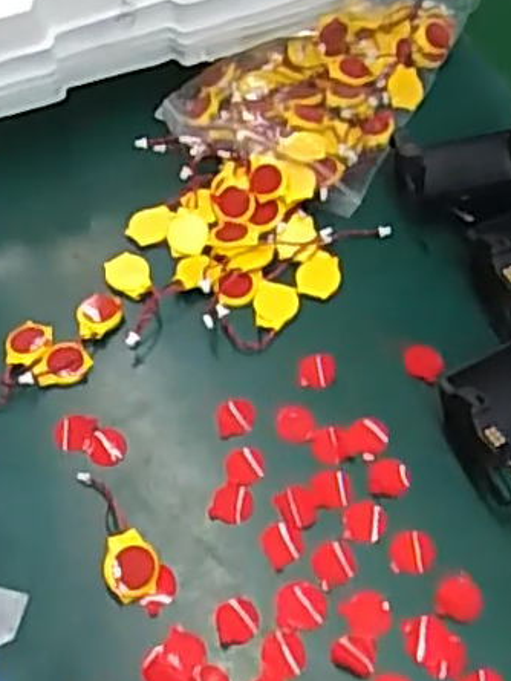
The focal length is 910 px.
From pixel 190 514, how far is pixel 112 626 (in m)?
0.05

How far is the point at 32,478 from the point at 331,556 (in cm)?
12.0

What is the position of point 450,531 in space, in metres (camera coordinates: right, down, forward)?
(0.074, 0.072, 0.354)

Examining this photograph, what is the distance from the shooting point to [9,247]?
43.1cm

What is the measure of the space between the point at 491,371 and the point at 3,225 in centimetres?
23.6

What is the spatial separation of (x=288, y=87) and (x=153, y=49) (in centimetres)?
7.1

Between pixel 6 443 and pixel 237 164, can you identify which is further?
pixel 237 164

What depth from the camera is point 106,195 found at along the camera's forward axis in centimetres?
43.9

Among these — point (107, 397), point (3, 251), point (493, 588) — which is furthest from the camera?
point (3, 251)

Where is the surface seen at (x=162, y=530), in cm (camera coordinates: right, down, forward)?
(-3.5, 7.2, 35.5)

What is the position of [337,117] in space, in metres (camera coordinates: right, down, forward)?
(0.041, -0.113, 0.451)

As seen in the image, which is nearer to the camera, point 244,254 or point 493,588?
point 493,588

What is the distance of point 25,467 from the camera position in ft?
1.21

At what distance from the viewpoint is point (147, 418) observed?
38.0 cm

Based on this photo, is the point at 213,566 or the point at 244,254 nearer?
the point at 213,566

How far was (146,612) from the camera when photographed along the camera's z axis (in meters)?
0.34

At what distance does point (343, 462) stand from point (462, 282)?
0.11 m

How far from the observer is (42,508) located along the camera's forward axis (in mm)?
359

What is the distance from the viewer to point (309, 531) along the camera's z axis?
13.92 inches

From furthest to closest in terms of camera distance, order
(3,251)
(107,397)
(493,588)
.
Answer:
(3,251) → (107,397) → (493,588)

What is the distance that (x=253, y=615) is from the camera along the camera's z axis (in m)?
0.34

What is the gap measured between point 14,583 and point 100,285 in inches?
5.40

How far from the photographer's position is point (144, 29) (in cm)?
43.6
